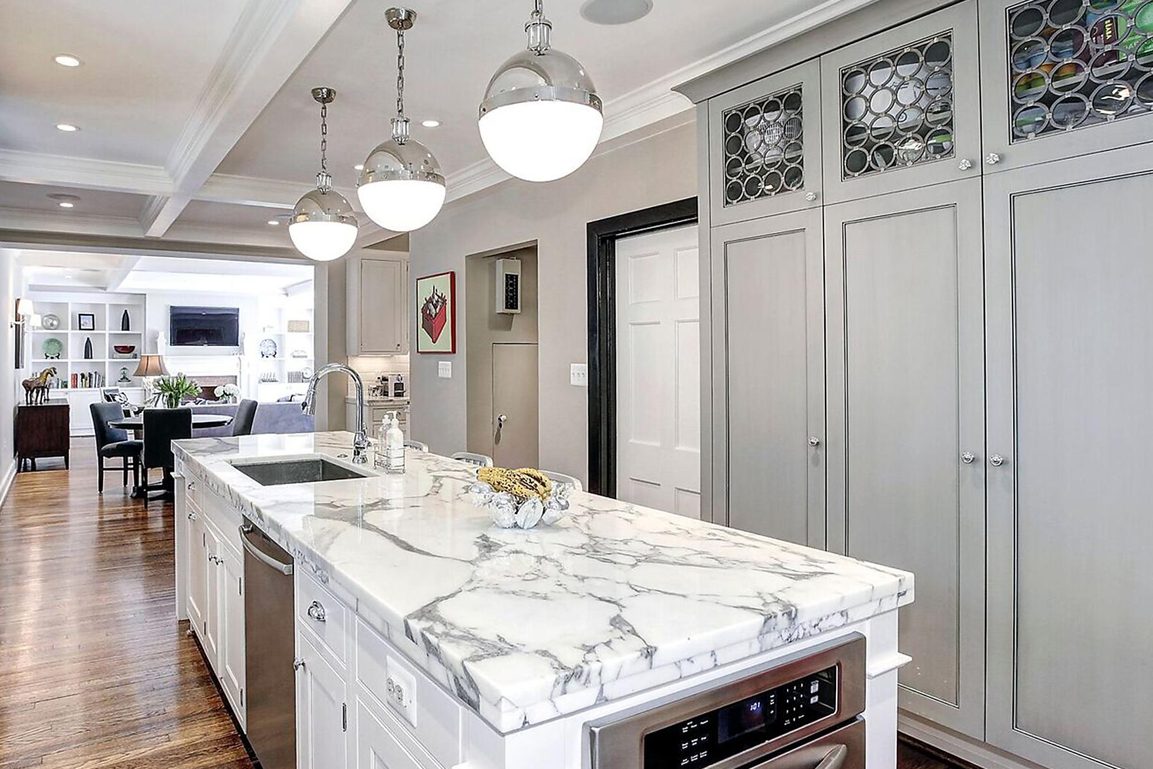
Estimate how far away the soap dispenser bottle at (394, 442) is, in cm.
285.0
